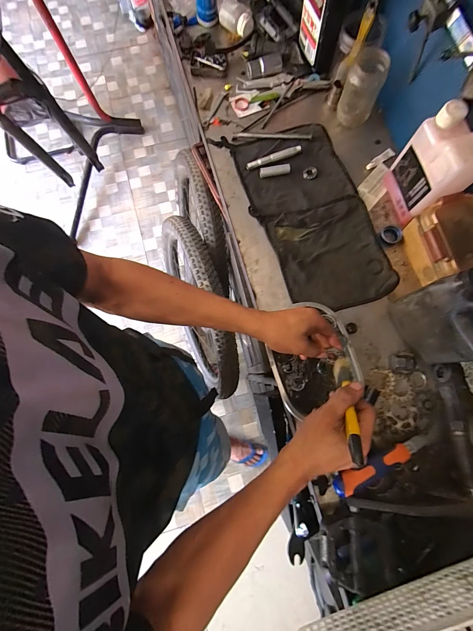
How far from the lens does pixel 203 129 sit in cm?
64.2

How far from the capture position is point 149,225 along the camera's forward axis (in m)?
1.509

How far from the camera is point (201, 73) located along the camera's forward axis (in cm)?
66.2

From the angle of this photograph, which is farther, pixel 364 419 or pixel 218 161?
pixel 218 161

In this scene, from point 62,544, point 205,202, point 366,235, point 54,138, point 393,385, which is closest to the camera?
point 62,544

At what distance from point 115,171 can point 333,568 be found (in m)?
1.842

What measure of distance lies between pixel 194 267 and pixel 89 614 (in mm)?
673

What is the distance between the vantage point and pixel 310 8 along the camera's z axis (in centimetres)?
57.9

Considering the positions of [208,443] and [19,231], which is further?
[208,443]

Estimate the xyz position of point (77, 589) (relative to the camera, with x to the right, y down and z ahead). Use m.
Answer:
(-0.095, 0.164, 0.166)

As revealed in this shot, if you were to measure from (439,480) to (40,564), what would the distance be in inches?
22.88

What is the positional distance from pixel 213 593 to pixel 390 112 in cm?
89.3

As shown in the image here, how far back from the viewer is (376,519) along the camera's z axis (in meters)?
0.452

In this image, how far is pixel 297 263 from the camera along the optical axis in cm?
57.1

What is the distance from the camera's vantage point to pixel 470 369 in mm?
474

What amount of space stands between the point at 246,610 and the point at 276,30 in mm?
1933

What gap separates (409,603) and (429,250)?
0.491 metres

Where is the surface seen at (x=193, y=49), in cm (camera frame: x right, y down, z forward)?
(-10.3, -63.3, 66.1)

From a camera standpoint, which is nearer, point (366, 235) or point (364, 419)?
point (364, 419)

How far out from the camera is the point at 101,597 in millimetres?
188

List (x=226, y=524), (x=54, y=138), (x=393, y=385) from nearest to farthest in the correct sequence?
(x=226, y=524), (x=393, y=385), (x=54, y=138)

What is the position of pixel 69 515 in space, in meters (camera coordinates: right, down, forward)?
(-0.105, 0.126, 0.175)

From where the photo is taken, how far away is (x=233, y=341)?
787mm
